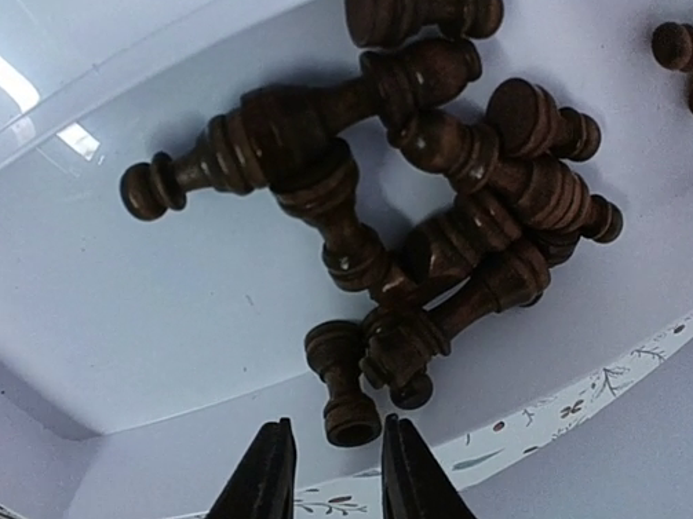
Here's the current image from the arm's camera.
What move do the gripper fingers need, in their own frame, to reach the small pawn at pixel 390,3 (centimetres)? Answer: 0.8 centimetres to the right, 8.5 centimetres up, 1.4 centimetres forward
